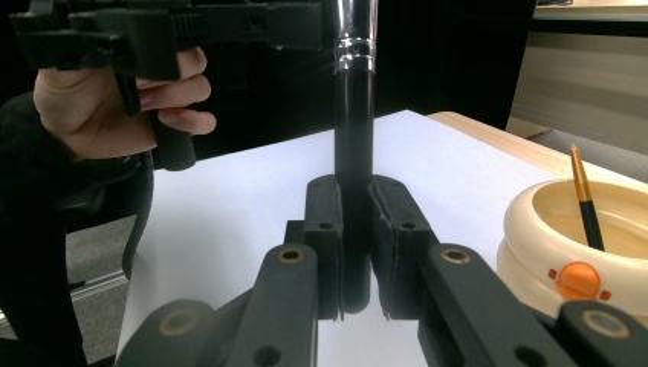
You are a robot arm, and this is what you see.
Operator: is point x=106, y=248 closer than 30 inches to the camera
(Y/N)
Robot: N
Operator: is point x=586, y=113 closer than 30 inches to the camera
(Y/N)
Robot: N
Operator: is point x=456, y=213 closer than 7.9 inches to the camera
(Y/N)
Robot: N
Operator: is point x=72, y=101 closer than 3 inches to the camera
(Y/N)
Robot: N
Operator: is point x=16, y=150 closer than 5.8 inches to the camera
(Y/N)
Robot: N
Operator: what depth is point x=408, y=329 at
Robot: Approx. 9.9 inches
